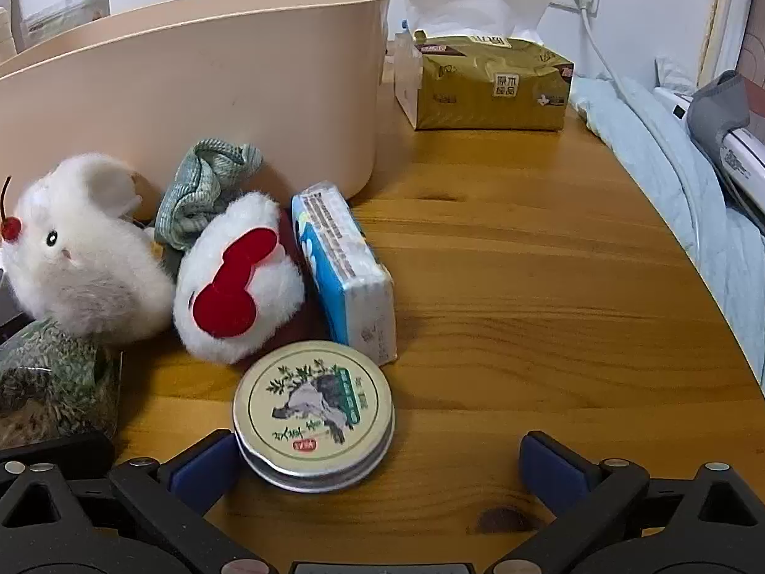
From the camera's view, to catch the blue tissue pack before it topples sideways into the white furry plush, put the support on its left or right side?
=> left
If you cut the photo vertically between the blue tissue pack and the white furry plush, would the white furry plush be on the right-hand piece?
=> no
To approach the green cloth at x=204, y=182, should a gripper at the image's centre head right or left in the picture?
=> left
